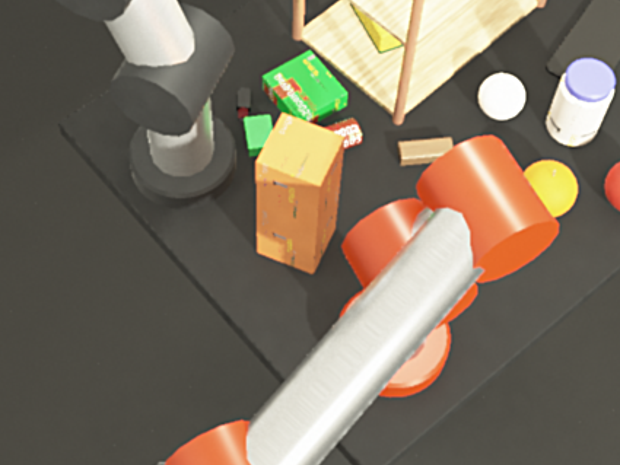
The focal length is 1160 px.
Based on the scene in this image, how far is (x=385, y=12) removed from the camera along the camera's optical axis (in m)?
1.357

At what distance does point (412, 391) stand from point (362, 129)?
0.357m

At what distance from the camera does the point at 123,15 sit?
113.5 cm

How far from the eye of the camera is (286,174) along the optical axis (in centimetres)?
118.7

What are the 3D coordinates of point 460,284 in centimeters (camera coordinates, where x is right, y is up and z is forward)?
(13.9, -4.8, 107.3)

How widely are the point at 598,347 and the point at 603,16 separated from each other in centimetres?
81.5

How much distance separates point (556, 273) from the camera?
136.9 centimetres

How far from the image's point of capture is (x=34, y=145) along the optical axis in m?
2.344

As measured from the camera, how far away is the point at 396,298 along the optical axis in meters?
1.056

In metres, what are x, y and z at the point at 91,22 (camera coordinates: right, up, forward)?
(-0.476, 0.457, 2.499)

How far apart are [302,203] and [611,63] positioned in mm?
528

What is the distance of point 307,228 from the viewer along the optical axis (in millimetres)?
1267

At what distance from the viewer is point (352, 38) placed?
1516 mm

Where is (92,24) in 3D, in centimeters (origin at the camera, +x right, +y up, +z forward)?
(-47.2, 45.3, 249.7)

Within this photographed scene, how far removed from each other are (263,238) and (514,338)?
0.308 meters

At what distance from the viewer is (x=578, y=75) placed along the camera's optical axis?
137.6 centimetres
